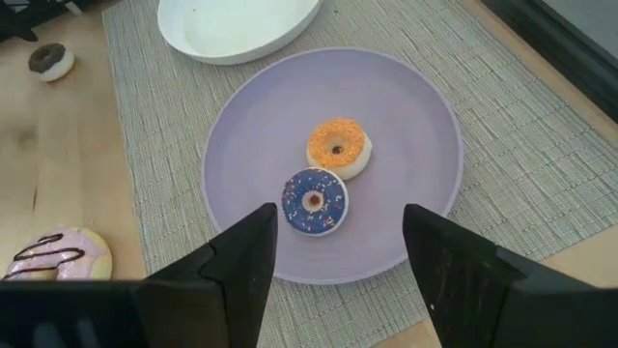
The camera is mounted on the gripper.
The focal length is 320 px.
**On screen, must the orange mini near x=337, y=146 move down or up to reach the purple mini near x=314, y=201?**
down

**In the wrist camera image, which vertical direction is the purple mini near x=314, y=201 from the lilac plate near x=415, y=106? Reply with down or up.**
down

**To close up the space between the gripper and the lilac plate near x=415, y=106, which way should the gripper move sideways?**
right

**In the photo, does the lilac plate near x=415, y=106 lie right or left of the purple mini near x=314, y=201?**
right

